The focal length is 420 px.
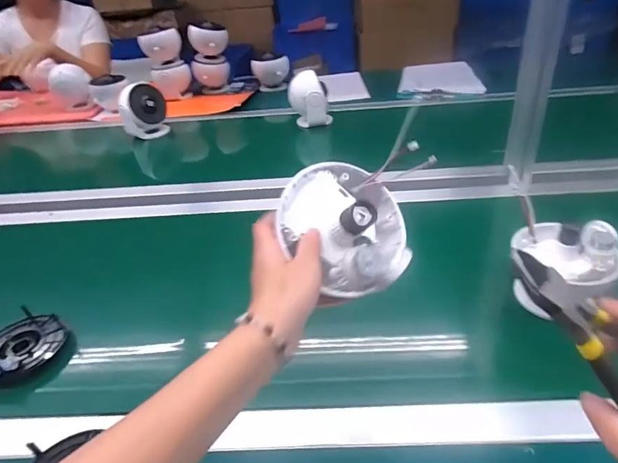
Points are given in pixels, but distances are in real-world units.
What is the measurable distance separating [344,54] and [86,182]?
1790 mm

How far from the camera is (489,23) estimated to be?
2.003 m

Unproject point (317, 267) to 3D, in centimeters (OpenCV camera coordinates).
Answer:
(0.7, 2.7, 31.8)

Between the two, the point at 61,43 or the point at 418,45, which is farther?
the point at 418,45

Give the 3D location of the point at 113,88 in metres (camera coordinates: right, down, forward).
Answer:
(-0.567, -0.418, 1.269)

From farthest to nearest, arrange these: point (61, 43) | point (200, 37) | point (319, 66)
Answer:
1. point (319, 66)
2. point (61, 43)
3. point (200, 37)

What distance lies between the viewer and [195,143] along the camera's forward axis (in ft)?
4.825

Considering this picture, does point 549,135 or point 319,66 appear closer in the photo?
point 549,135

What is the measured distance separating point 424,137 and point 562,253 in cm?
79.8

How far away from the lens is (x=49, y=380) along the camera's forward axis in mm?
527

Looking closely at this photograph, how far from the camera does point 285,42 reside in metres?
2.485

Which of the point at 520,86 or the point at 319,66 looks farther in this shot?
the point at 319,66

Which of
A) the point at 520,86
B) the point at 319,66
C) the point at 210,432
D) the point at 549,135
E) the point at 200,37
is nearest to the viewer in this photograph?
the point at 210,432

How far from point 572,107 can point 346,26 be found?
57.36 inches

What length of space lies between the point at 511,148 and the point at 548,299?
2.047 feet

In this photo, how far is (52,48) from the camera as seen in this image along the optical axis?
128.5cm

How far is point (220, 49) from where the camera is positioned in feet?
4.423

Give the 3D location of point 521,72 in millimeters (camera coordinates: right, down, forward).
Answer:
(353, -263, 666)

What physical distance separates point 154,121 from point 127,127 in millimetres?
70

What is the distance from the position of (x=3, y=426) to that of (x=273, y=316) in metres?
1.075

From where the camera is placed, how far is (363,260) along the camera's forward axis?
332mm

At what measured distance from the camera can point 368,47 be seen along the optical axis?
2265mm

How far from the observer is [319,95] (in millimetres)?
1032
